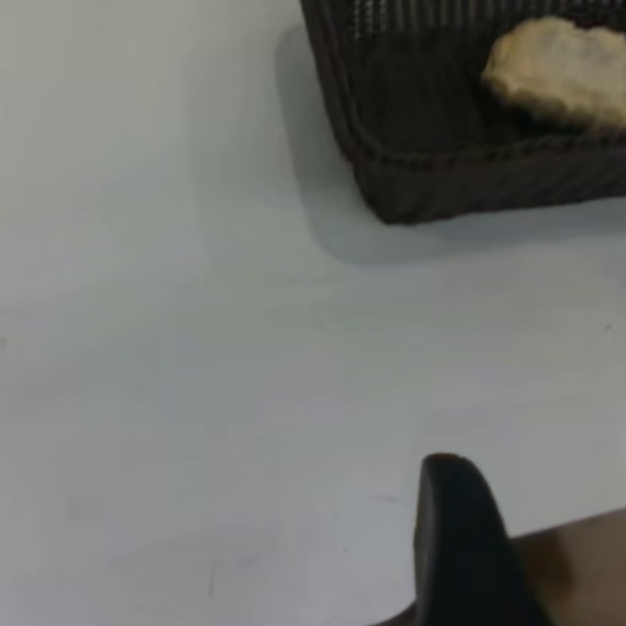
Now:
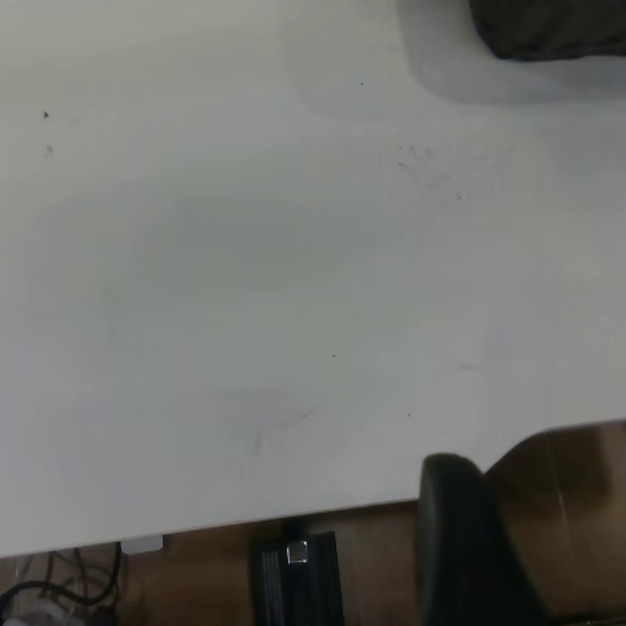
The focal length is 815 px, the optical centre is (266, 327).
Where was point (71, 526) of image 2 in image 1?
out of view
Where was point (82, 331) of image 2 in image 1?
[40, 505]
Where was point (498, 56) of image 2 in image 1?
[385, 223]
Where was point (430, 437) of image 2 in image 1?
[364, 568]
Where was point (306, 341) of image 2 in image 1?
[244, 490]
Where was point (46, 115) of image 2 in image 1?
out of view
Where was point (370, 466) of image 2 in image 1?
[313, 602]
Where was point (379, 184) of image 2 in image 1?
[296, 342]
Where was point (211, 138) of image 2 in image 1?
[145, 316]
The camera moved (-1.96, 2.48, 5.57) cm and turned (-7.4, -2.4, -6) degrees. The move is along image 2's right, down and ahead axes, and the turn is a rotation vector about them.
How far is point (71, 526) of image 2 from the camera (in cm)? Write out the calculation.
In image 1: out of view, so can't triangulate
Depth by eye ≈ 39.2 cm
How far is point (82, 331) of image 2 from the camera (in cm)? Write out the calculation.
In image 1: (40, 505)
Lens distortion: small
Without the rotation = (40, 505) rotated by (7.4, 2.4, 6) degrees = (69, 374)
Shift in y = 374 - 331 = 43 px
Pixels from centre = 374 - 327 = 47 px
Depth = (focal length × move down - pixels from centre × move ahead) / shift = (815 × 2.48 - 47 × 5.57) / 43 = (2021.2 - 261.79) / 43 = 1759.41 / 43 = 40.9 cm
